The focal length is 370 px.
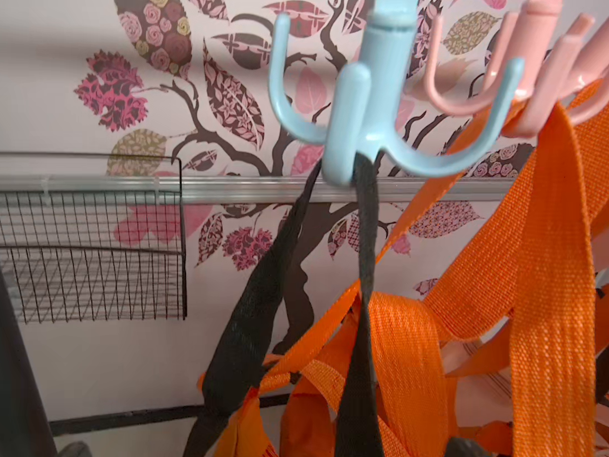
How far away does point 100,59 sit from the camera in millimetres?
423

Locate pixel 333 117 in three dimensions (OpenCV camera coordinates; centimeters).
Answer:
(0.9, -3.5, 13.1)

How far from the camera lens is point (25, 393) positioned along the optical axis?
127 mm

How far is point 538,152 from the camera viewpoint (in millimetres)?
160

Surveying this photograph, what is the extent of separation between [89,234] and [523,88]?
520mm

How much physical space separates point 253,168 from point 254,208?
62mm

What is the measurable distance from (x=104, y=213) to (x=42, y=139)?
4.41 inches

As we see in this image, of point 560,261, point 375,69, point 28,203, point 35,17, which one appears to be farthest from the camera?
point 28,203

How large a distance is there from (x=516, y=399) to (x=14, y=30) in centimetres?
52.9

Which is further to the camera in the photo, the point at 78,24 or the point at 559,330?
the point at 78,24

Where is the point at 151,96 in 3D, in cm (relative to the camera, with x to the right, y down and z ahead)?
(-19.3, -15.4, 45.9)

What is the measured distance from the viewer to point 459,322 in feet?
0.696

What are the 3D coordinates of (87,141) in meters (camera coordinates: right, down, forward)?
(-0.276, -0.103, 0.451)

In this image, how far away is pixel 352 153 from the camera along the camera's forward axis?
133mm

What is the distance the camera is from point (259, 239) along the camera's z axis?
0.609m

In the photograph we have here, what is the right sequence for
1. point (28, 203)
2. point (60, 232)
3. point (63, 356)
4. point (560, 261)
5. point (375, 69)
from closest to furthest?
point (375, 69), point (560, 261), point (28, 203), point (60, 232), point (63, 356)

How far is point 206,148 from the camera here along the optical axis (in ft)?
1.679

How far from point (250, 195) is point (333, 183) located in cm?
41.2

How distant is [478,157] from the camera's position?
0.127 m

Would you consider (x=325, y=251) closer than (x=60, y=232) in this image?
No

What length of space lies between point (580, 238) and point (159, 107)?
0.453 metres

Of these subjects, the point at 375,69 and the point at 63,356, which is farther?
the point at 63,356

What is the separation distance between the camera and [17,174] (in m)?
0.432
